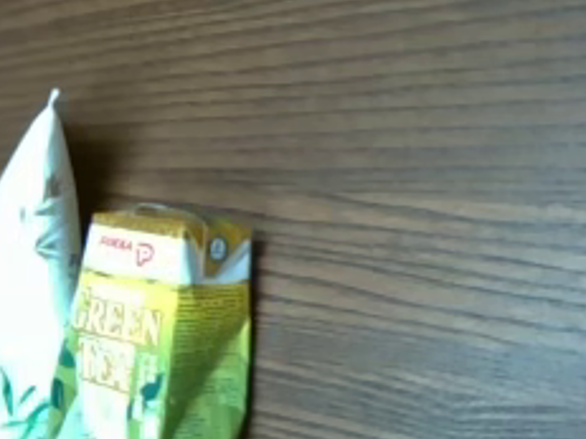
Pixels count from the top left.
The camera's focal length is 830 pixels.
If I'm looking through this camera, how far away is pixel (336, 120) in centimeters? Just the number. 34.8
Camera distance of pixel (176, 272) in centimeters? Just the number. 30.6
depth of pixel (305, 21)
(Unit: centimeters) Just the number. 36.5
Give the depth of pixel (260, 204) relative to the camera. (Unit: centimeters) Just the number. 35.3
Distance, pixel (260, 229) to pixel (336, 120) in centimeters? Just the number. 5.6
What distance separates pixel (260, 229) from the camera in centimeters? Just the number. 35.1
